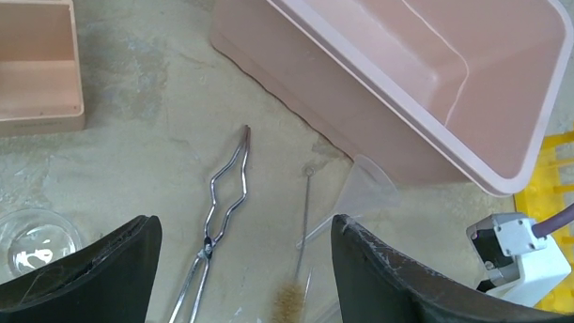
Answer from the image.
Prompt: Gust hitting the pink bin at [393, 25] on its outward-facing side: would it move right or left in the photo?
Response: Left.

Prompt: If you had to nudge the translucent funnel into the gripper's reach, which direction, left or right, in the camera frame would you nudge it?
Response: Left.

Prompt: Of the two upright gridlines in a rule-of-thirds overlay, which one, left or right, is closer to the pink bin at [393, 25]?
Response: Right.

